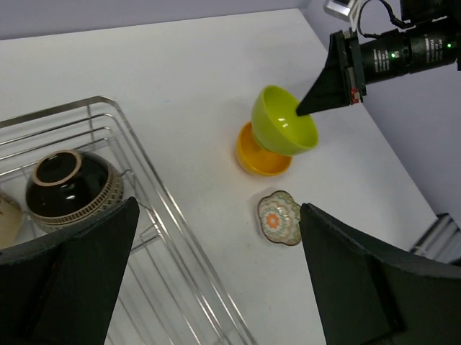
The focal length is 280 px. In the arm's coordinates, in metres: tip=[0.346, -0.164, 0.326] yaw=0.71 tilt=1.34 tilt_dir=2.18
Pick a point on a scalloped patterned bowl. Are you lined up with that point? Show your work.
Scalloped patterned bowl: pixel (279, 218)
Spot straight below the gripper: (144, 267)
Gap right in the image: about 0.229 m
Gap up in the image: about 0.100 m
Image right, in the arm's axes = (cos(yaw), sin(yaw)) = (cos(0.71), sin(0.71)) = (0.758, 0.652)
Image up, in the arm's axes = (-sin(yaw), cos(yaw)) = (-0.652, 0.758)
Move = gap right * image right + gap up * image up = 0.229 * (0.758, 0.652) + 0.100 * (-0.652, 0.758) = (0.108, 0.225) m
Target = tip + move = (0.346, -0.164) + (0.108, 0.225) = (0.454, 0.061) m
Distance to move = sqrt(0.108^2 + 0.225^2) = 0.250 m
Lined up (within 0.02 m)? 0.250 >= 0.02, so no
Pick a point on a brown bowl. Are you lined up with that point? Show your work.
Brown bowl: pixel (72, 188)
Spot straight below the gripper: (144, 267)
Gap right in the image: about -0.100 m
Gap up in the image: about 0.066 m
Image right, in the arm's axes = (cos(yaw), sin(yaw)) = (cos(0.71), sin(0.71)) = (0.758, 0.652)
Image up, in the arm's axes = (-sin(yaw), cos(yaw)) = (-0.652, 0.758)
Move = gap right * image right + gap up * image up = -0.100 * (0.758, 0.652) + 0.066 * (-0.652, 0.758) = (-0.119, -0.015) m
Target = tip + move = (0.346, -0.164) + (-0.119, -0.015) = (0.227, -0.179) m
Distance to move = sqrt((-0.119)^2 + (-0.015)^2) = 0.120 m
Lined up (within 0.02 m)? 0.120 >= 0.02, so no
